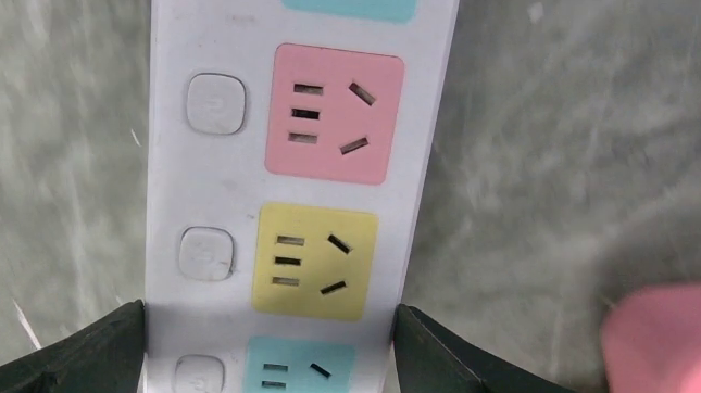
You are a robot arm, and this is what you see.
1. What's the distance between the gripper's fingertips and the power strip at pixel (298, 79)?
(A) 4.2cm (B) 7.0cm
(B)
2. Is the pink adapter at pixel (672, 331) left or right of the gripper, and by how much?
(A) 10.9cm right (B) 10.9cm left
(A)
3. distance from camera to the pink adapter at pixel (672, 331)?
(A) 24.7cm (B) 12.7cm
(B)
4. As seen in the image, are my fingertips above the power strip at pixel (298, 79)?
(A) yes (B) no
(B)
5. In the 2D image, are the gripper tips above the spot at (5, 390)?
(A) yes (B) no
(A)
